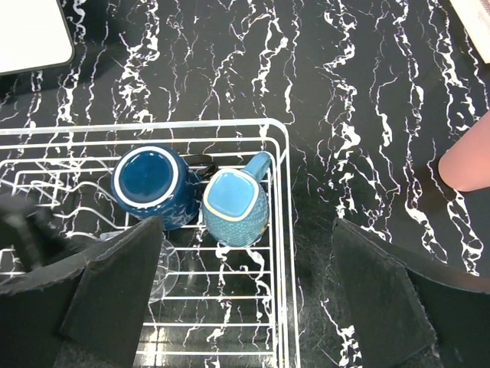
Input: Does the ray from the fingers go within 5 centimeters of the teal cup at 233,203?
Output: no
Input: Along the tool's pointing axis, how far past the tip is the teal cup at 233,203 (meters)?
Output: 0.094 meters
